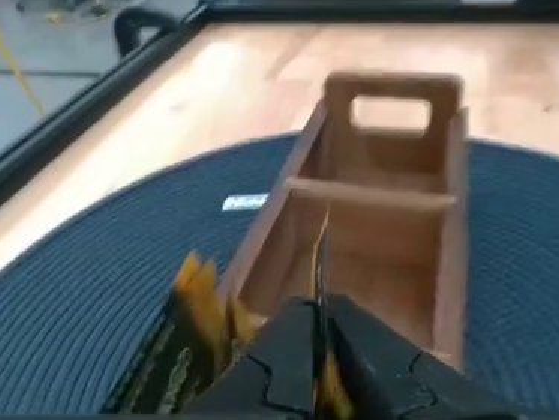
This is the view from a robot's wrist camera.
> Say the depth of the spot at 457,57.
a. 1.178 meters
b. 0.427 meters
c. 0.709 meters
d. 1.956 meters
b. 0.427 meters
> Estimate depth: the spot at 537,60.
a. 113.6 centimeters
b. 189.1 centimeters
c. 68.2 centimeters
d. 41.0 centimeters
d. 41.0 centimeters
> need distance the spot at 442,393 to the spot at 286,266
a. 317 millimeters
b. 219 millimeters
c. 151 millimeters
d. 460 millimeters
c. 151 millimeters
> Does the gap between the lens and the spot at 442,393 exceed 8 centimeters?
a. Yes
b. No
b. No
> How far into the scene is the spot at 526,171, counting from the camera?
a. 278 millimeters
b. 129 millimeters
a. 278 millimeters
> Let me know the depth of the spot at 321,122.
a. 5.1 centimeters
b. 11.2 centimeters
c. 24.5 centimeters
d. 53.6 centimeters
c. 24.5 centimeters
